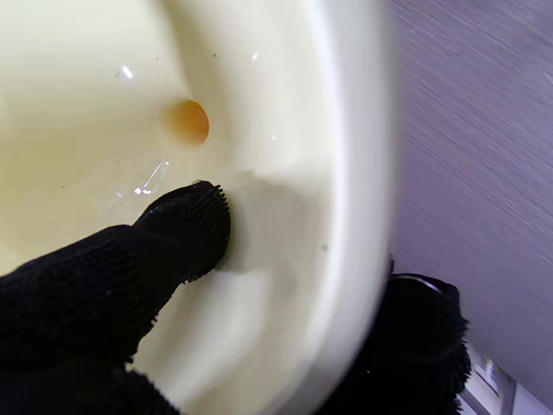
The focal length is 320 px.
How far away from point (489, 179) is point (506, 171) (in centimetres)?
1.4

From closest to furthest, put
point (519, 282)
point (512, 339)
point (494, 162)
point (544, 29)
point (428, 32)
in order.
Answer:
point (544, 29) → point (428, 32) → point (494, 162) → point (519, 282) → point (512, 339)

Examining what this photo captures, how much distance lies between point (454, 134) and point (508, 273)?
0.156 m

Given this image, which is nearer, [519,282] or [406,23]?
[406,23]

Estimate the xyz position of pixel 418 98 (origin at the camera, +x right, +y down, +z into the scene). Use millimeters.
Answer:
(102, -79, 249)

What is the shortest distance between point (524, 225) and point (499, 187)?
0.041m

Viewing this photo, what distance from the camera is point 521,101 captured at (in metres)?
0.209

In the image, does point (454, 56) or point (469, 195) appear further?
point (469, 195)

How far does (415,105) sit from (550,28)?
0.282 feet

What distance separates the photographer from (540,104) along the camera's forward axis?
0.205m

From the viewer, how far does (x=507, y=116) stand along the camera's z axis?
0.723 ft

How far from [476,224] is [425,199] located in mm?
45

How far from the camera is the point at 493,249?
0.310m

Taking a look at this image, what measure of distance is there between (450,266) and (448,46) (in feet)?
0.779

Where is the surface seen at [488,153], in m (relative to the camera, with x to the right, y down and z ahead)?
(0.148, -0.038, 0.247)

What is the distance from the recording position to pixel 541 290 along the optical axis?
307mm

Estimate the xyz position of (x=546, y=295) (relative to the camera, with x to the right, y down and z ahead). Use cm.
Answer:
(23.7, 7.9, 30.9)

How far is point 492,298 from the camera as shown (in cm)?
35.8

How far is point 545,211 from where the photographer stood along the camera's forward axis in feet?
0.826

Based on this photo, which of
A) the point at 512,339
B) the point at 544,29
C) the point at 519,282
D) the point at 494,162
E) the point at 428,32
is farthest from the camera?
the point at 512,339

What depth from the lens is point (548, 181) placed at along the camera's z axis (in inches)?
9.23

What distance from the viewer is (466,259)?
1.121 feet

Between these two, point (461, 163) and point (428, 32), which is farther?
point (461, 163)
